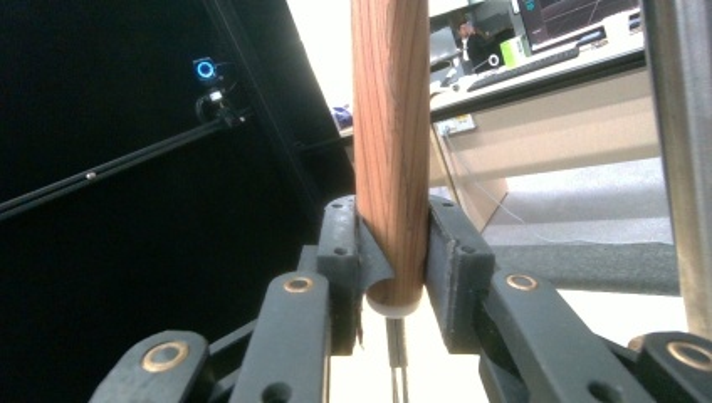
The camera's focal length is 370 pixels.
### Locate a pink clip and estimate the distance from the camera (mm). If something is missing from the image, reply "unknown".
unknown

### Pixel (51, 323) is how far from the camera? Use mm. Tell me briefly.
1041 mm or so.

